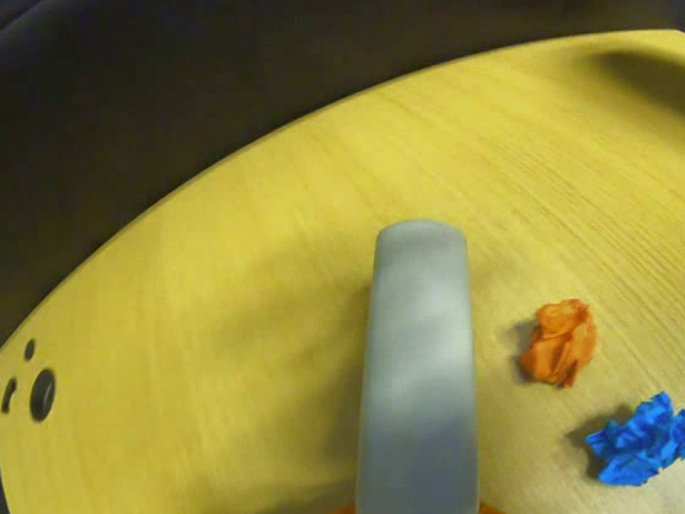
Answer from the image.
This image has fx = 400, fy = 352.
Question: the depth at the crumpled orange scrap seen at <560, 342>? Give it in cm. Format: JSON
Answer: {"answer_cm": 14.2}

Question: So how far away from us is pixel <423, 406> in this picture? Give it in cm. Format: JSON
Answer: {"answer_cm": 10.4}

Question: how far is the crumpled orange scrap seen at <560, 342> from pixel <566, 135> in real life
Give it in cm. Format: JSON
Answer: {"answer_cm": 18.0}

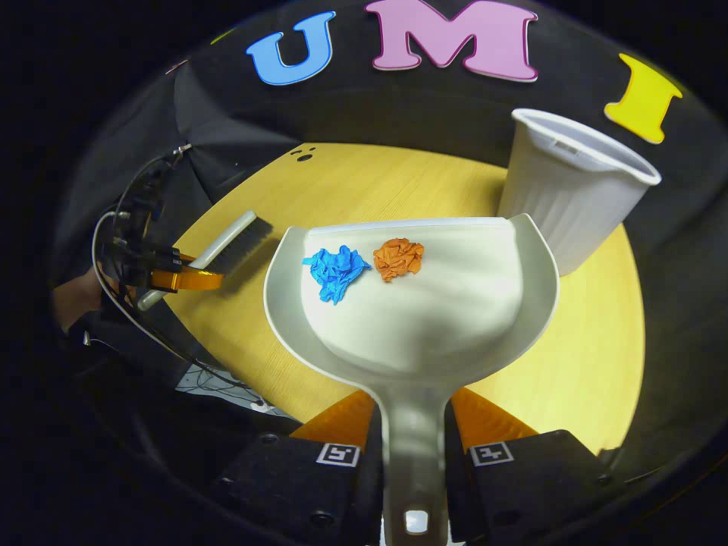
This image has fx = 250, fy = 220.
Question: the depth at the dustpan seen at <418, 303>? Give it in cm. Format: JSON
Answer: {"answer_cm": 16.6}

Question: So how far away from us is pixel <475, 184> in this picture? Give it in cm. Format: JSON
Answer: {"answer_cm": 30.0}

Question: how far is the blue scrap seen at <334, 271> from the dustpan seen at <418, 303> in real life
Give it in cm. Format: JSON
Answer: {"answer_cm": 7.2}

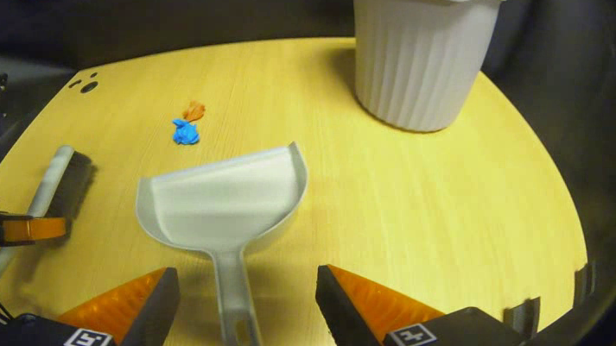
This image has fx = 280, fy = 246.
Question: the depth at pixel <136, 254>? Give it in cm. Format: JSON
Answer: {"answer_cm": 25.8}

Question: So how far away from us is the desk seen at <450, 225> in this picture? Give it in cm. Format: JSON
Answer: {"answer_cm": 29.8}

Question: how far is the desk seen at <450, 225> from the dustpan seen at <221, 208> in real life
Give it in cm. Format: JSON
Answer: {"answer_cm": 27.4}

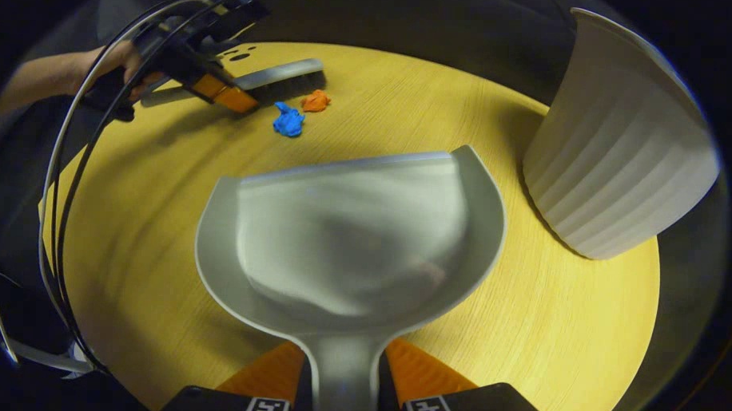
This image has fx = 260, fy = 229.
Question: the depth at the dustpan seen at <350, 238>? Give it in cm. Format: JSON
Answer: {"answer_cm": 17.2}

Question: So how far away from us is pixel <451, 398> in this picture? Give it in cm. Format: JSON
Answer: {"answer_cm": 5.8}

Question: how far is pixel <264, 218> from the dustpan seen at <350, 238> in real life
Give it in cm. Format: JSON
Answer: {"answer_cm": 6.8}

